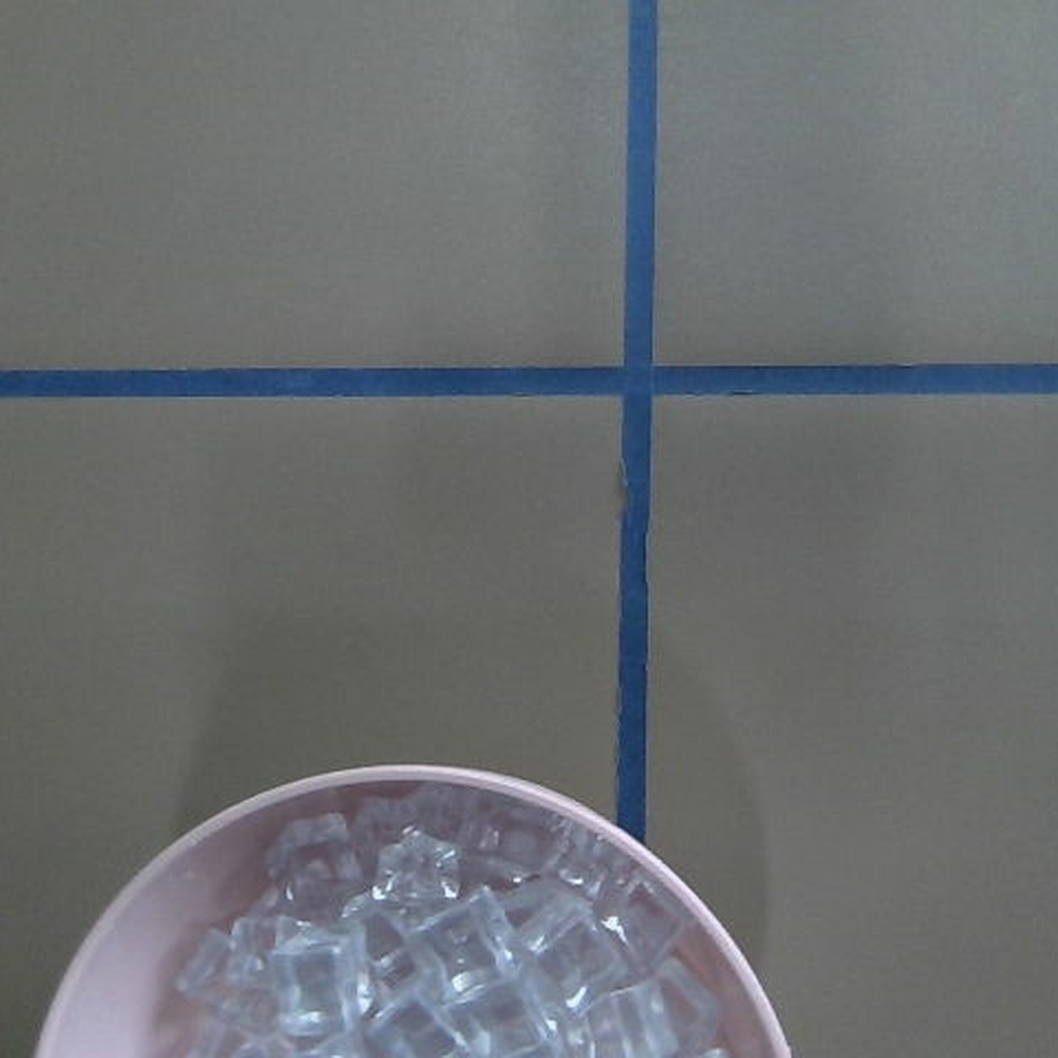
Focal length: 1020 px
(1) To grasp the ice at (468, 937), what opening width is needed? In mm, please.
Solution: 22 mm
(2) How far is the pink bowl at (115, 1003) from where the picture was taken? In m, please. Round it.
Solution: 0.29 m
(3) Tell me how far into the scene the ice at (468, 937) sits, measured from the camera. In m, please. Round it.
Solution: 0.29 m
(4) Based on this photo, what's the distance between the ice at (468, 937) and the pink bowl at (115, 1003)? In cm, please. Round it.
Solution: 10 cm
